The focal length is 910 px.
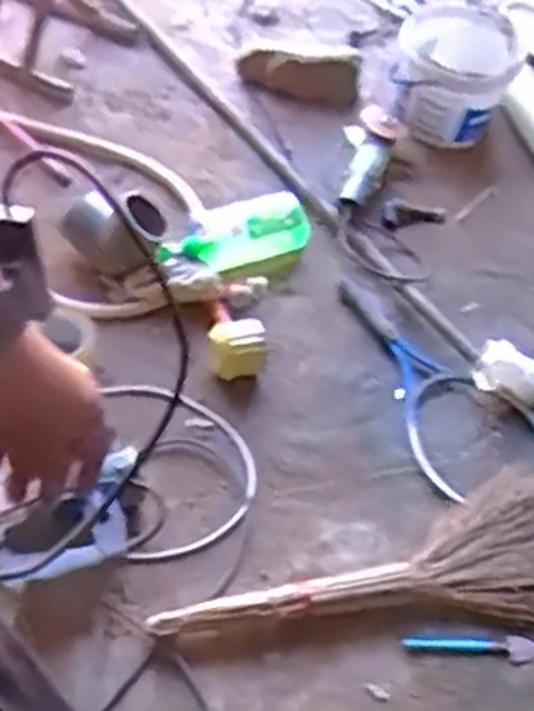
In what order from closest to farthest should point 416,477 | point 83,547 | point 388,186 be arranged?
point 83,547, point 416,477, point 388,186

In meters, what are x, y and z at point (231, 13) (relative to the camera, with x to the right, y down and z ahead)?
(-0.080, -0.746, 2.148)

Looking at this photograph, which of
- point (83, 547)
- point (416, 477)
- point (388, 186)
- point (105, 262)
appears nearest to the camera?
point (83, 547)

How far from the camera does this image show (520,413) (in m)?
1.470

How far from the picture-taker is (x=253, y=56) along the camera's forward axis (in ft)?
6.789

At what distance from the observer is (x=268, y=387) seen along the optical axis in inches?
58.31

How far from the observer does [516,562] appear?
1274 millimetres

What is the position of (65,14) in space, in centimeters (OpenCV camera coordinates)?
(-41.5, -68.6, 198.1)

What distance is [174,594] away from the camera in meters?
1.268

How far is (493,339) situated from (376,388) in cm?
21.1

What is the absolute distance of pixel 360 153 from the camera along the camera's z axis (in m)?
1.819

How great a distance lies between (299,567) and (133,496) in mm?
258

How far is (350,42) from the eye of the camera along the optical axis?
204.8 centimetres

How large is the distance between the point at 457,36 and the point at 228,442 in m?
1.068

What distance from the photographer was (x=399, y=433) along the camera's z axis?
1.482 meters

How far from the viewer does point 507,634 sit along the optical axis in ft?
4.068

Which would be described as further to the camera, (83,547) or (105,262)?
(105,262)

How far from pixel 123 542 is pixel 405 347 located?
2.027 feet

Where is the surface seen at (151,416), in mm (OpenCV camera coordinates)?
(-188, 103, 1473)

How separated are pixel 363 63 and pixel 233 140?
0.328 meters

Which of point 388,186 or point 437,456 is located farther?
point 388,186

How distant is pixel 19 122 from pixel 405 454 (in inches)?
38.35

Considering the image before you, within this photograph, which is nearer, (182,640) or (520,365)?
(182,640)
